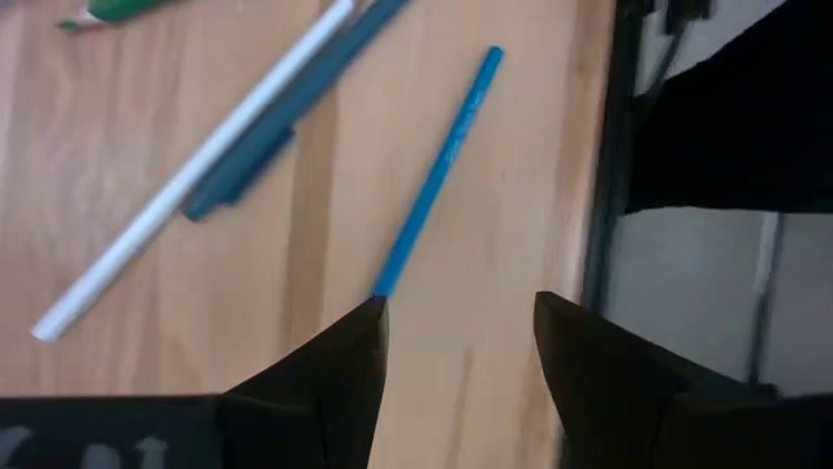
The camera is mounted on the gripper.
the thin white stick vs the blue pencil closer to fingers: the blue pencil
